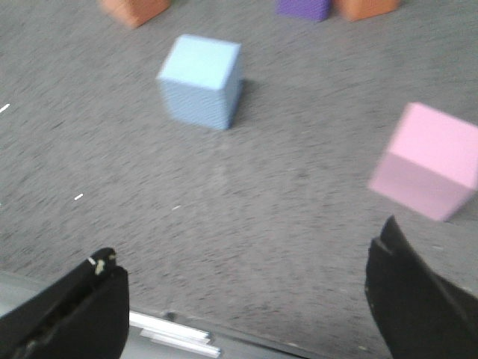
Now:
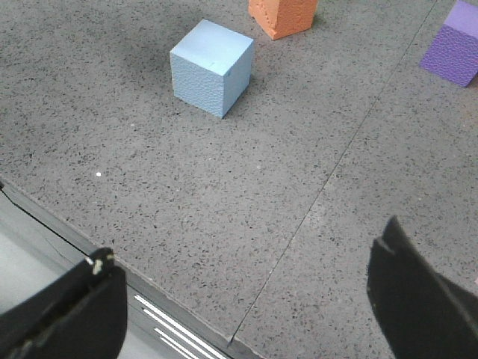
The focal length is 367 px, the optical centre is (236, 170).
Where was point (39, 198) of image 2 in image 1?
out of view
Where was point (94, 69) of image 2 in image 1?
out of view
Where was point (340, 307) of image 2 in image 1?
[255, 248]
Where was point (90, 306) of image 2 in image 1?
on the gripper
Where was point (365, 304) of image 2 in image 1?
[276, 238]
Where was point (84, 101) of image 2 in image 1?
out of view
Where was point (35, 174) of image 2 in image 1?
out of view
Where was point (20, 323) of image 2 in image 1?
on the gripper
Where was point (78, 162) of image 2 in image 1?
out of view
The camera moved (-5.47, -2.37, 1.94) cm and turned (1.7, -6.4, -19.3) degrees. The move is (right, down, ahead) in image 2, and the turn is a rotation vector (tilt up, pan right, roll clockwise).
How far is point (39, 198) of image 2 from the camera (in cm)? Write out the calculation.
Match in image 1: out of view, so can't triangulate
Depth by eye ≈ 32.0 cm
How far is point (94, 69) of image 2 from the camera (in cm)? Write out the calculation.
Match in image 1: out of view, so can't triangulate
Depth by eye ≈ 41.0 cm
